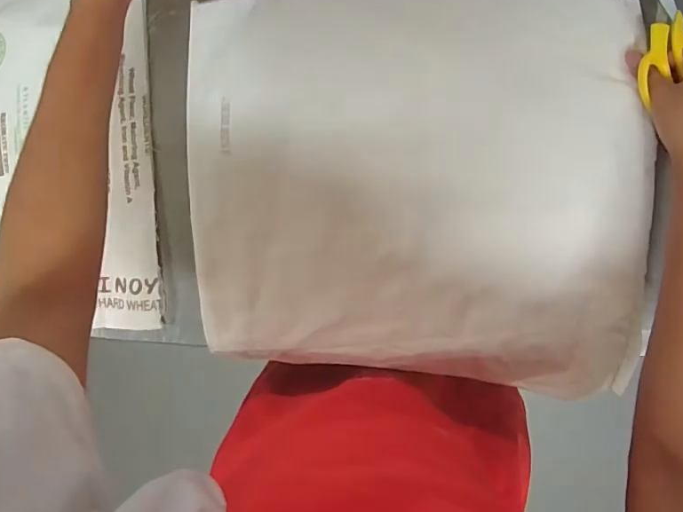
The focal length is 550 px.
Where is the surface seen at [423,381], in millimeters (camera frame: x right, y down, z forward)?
(99, 149, 637)

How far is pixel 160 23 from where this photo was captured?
521 millimetres

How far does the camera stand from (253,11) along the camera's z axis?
1.431 feet

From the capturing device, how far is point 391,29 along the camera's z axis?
44.0 cm

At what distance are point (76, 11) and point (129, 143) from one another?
0.22 meters

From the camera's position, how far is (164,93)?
532mm

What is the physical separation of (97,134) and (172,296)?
9.74 inches

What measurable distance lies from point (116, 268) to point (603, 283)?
1.662 ft

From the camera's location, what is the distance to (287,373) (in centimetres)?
66.8

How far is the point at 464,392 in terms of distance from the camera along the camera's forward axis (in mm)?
681

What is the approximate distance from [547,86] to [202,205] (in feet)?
1.12

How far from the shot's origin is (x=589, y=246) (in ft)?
1.55

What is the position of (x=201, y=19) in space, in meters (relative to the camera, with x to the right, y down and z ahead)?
(-0.130, -0.226, 0.471)

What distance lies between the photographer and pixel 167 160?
21.44 inches

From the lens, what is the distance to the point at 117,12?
0.36 meters

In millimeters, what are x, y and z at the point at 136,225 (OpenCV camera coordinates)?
(-218, -34, 555)
